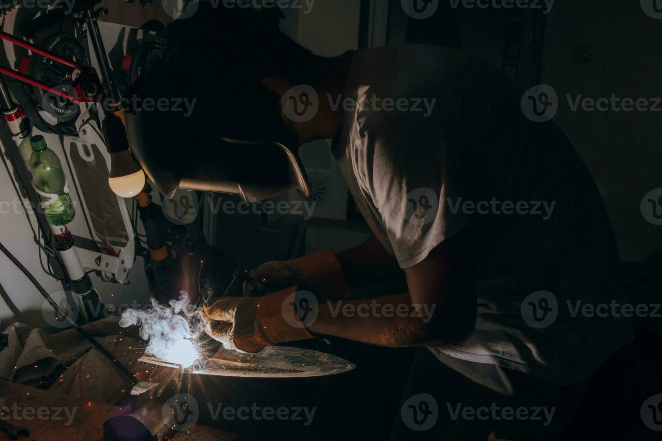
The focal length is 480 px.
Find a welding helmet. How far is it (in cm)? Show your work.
Pixel: (215, 113)
Edges: (191, 18), (235, 194)
Size in the image = sqrt((235 - 191)^2 + (194 - 18)^2) = 181 px
Real size ≈ 26.4 cm
Distance = focal length * real size / size in the image = 480 * 26.4 / 181 = 70.0 cm
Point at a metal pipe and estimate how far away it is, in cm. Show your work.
Pixel: (101, 56)
Edges: (87, 9), (115, 102)
Size in the image = sqrt((115 - 87)^2 + (102 - 9)^2) = 97 px
Real size ≈ 19.4 cm
Distance = focal length * real size / size in the image = 480 * 19.4 / 97 = 96.0 cm
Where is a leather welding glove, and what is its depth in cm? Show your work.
Pixel: (256, 320)
Edges: (205, 325), (304, 320)
Size in the image = sqrt((304 - 205)^2 + (325 - 320)^2) = 99 px
Real size ≈ 19.1 cm
Distance = focal length * real size / size in the image = 480 * 19.1 / 99 = 92.6 cm
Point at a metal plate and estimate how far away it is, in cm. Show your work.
Pixel: (267, 364)
Edges: (138, 360), (353, 364)
Size in the image = sqrt((353 - 138)^2 + (364 - 360)^2) = 215 px
Real size ≈ 43.9 cm
Distance = focal length * real size / size in the image = 480 * 43.9 / 215 = 98.0 cm
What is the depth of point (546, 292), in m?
0.78
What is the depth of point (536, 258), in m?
0.76
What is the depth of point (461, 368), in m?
0.88
